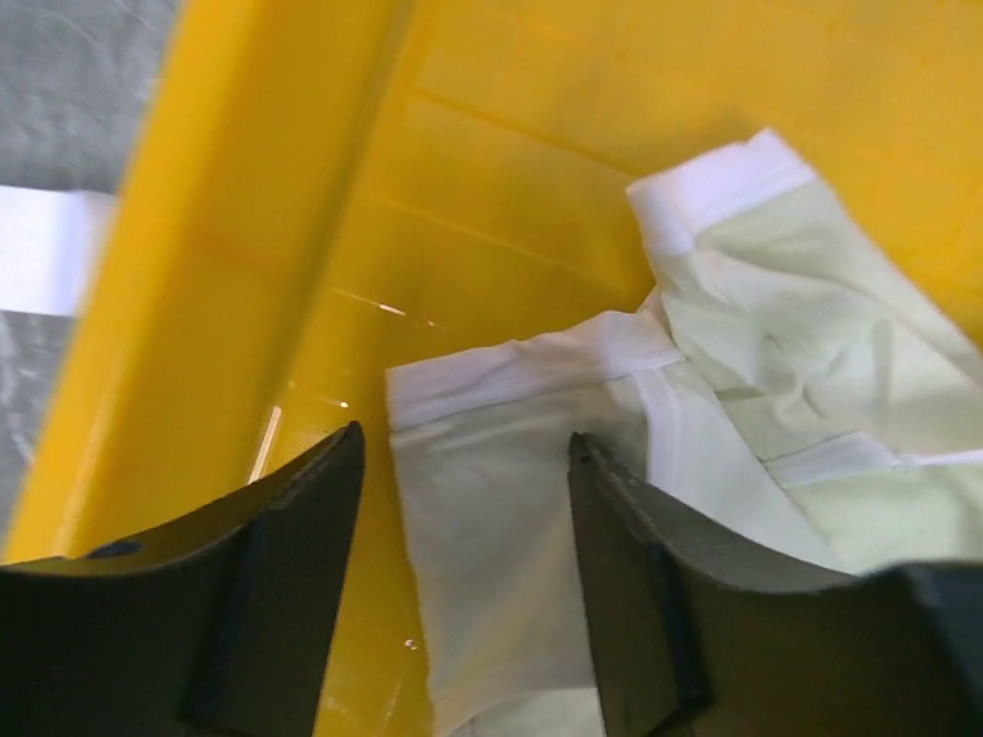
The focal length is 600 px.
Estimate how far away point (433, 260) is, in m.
0.154
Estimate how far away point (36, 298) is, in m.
0.136
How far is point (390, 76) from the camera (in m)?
0.150
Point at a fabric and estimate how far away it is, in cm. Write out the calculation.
Position in the image: (848, 383)
Edges: (737, 428), (913, 286)
Size in the image = √((913 − 737)² + (428 − 286)²) = 226 px
Real size ≈ 5.5 cm
Distance from the camera = focal length × real size ÷ size in the image = 600 × 5.5 ÷ 226 = 14.6 cm
